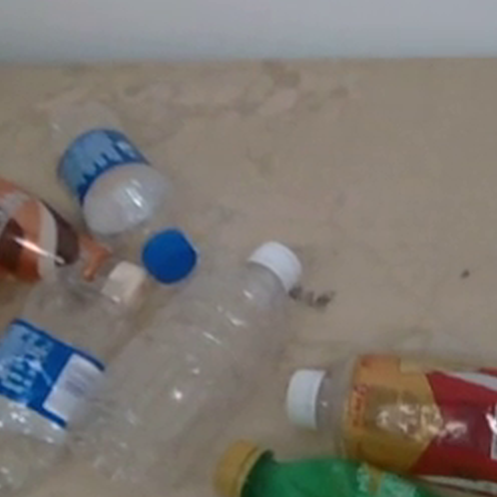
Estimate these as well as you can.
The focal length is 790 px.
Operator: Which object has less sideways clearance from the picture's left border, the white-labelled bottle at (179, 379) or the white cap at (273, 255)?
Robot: the white-labelled bottle
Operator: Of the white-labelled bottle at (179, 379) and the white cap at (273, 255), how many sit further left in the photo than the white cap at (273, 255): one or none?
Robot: one
